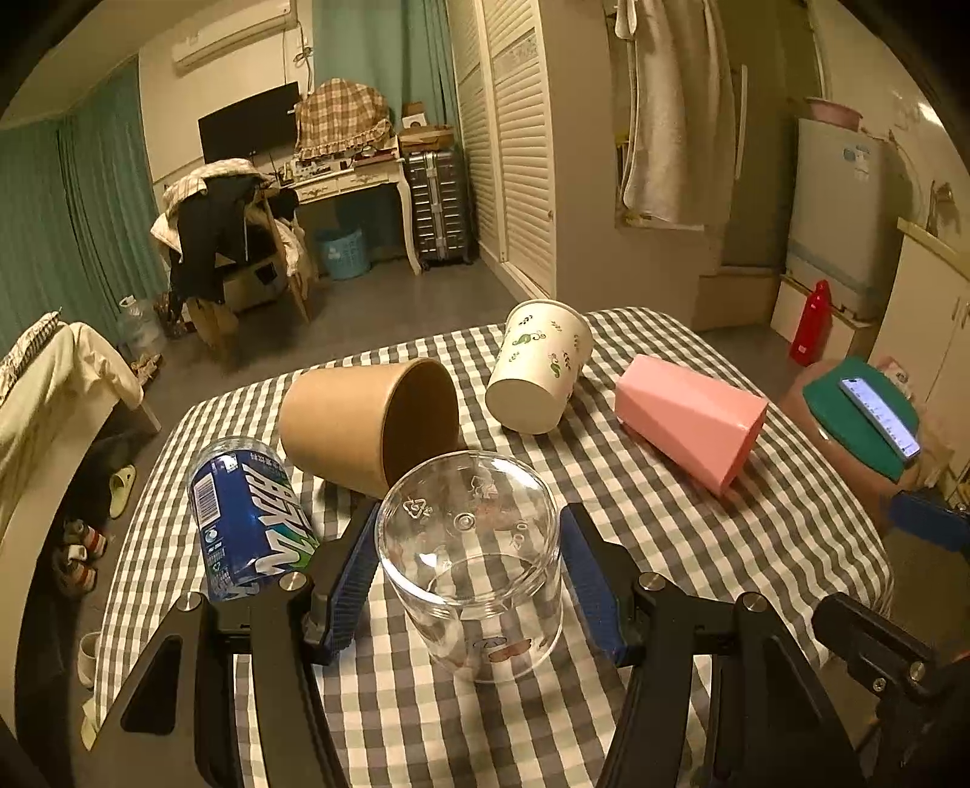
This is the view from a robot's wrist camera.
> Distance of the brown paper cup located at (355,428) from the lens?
The brown paper cup located at (355,428) lies at roughly 175 millimetres from the camera.
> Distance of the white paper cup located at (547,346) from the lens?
The white paper cup located at (547,346) lies at roughly 238 millimetres from the camera.
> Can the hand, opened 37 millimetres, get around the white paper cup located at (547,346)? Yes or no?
no
